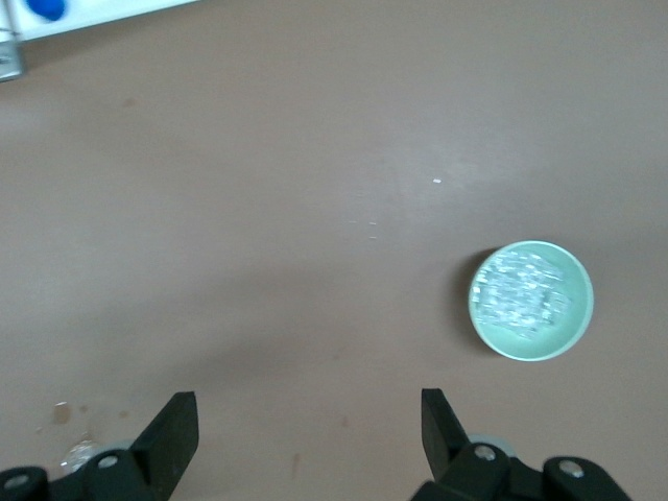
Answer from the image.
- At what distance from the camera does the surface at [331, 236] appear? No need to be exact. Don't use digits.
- fifty centimetres
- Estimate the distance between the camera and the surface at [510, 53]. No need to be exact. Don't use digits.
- forty-eight centimetres
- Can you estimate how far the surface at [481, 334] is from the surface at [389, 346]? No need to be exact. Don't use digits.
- eleven centimetres
